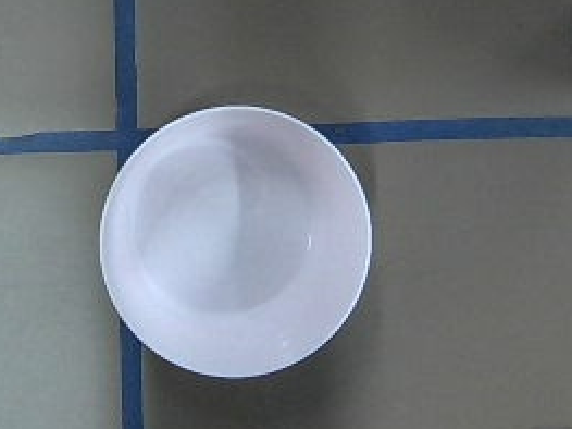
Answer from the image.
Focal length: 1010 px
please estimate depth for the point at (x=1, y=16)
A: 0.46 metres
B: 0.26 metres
A: 0.46 metres
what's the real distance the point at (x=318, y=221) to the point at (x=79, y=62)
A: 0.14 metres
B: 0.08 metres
A: 0.14 metres
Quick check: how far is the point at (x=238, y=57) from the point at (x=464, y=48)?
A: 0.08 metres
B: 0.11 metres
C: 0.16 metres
B: 0.11 metres
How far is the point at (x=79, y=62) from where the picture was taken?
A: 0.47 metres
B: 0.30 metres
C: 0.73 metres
A: 0.47 metres
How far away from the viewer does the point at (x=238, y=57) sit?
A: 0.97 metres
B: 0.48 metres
B: 0.48 metres
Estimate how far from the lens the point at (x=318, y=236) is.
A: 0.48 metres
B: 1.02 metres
A: 0.48 metres
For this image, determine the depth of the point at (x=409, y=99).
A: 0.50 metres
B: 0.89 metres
A: 0.50 metres
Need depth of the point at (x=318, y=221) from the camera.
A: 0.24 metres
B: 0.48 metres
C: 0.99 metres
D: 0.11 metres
B: 0.48 metres
